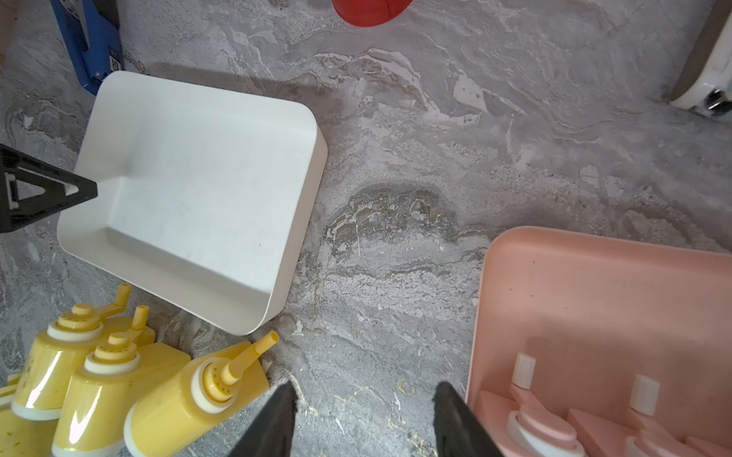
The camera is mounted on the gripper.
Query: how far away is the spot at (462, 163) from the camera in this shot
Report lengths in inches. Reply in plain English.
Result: The camera sees the spot at (462, 163) at a depth of 9.5 inches.
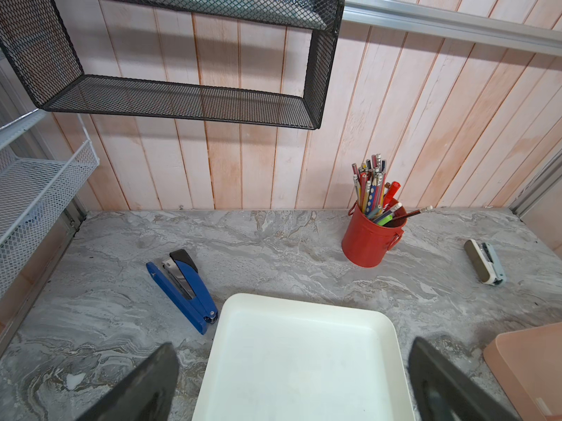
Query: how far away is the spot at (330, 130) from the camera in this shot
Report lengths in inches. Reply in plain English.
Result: The camera sees the spot at (330, 130) at a depth of 19.2 inches.
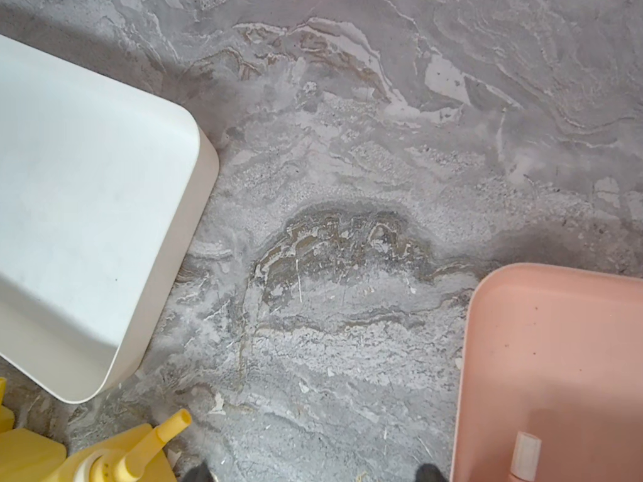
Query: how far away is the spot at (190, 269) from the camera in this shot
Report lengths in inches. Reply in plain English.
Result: The camera sees the spot at (190, 269) at a depth of 11.6 inches.
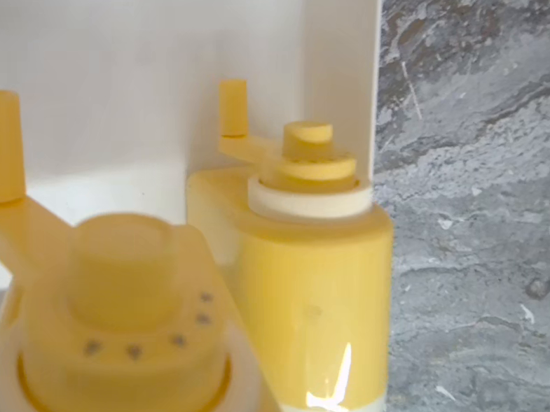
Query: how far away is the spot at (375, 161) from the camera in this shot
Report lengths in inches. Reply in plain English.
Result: The camera sees the spot at (375, 161) at a depth of 9.3 inches.
